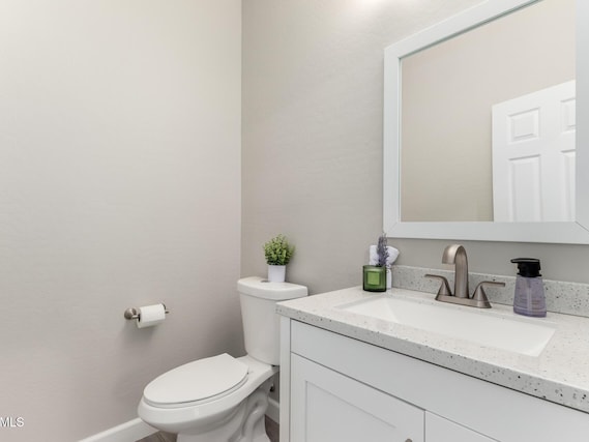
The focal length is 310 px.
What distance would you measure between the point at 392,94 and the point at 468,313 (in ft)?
2.78

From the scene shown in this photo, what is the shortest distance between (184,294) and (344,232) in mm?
982

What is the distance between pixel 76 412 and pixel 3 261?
0.76m

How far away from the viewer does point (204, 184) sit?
6.04 ft

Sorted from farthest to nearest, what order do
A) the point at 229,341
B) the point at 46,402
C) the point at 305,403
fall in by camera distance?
the point at 229,341 > the point at 46,402 > the point at 305,403

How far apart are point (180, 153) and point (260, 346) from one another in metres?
1.14

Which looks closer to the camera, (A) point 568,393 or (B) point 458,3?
(A) point 568,393

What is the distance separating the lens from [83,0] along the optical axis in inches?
55.5

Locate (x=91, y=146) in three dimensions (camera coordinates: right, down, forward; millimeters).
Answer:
(-978, -358, 1432)

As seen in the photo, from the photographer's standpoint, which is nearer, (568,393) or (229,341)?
(568,393)

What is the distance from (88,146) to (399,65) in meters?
1.43

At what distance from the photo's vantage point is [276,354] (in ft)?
4.82

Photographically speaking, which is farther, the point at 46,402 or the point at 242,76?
the point at 242,76

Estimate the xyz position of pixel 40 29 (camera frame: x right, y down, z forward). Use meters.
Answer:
(-1.12, -0.84, 1.30)

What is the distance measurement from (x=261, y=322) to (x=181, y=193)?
85cm

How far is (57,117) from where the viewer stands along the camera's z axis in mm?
1343

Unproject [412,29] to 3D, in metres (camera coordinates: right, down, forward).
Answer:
(0.45, -0.74, 1.21)

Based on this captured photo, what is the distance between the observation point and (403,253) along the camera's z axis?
1.22 m

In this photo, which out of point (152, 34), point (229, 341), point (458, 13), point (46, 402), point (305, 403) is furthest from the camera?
point (229, 341)

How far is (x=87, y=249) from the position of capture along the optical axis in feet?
4.64

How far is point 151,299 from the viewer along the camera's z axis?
63.0 inches

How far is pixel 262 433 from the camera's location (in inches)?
59.0

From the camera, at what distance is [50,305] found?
1311mm
